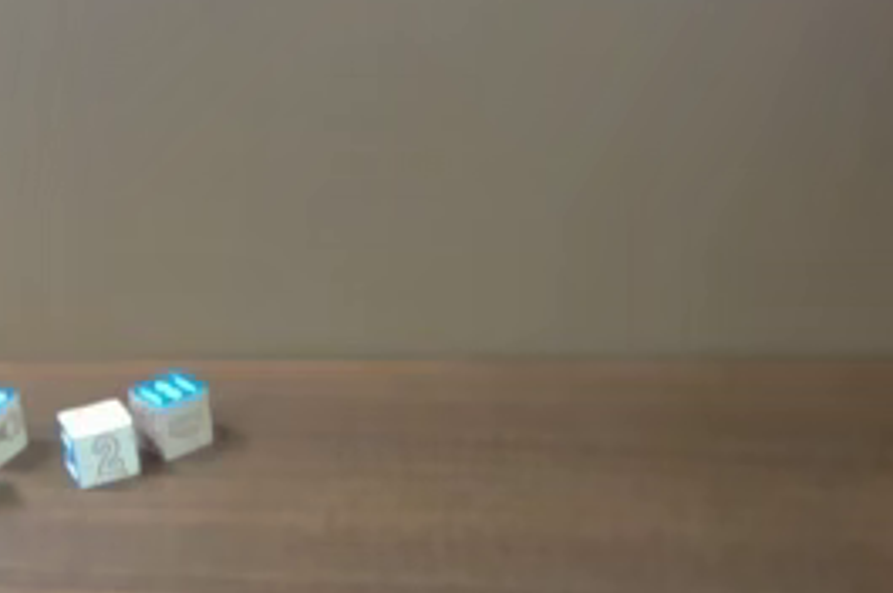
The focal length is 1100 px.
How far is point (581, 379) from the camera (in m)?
0.59
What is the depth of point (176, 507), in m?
0.50
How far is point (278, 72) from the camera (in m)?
0.58
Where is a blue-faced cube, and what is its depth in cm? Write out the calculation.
Position in the image: (170, 399)
Endpoints: (158, 378), (194, 451)
Apparent size = √((194 − 158)² + (451 − 378)²) = 81 px
Real size ≈ 4.0 cm
Distance = focal length × real size / apparent size = 1100 × 4.0 / 81 = 54.3 cm
